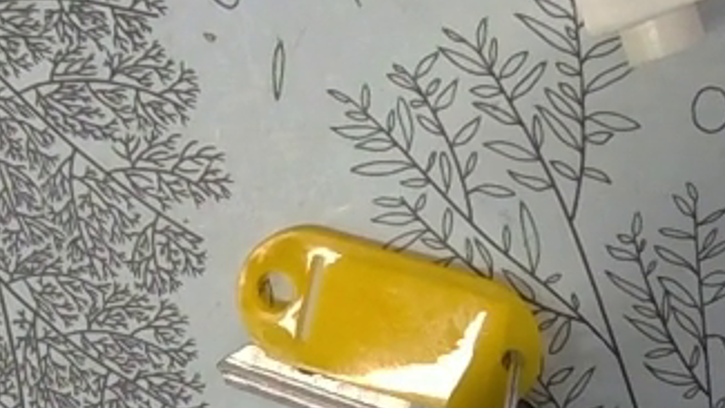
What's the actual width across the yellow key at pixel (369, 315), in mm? 22 millimeters
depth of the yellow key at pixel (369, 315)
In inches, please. 5.9 inches
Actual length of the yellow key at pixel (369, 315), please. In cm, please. 4.9 centimeters
